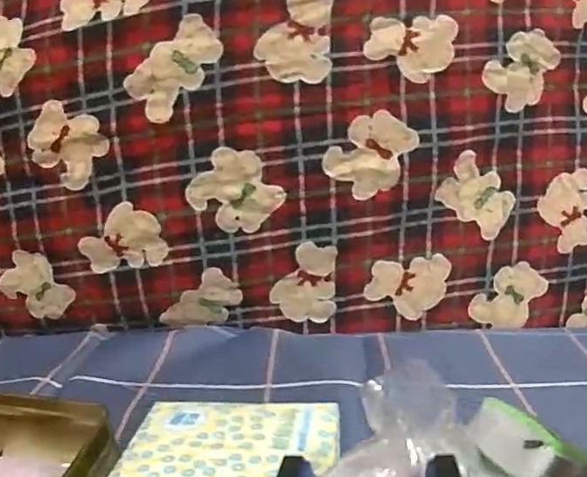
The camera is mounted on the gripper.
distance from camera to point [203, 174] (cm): 41.7
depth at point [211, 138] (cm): 41.0
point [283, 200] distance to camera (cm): 42.7
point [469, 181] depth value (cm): 43.4
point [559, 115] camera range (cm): 42.0
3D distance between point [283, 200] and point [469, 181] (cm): 15.8
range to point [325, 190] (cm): 42.6
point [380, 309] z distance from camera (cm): 46.3
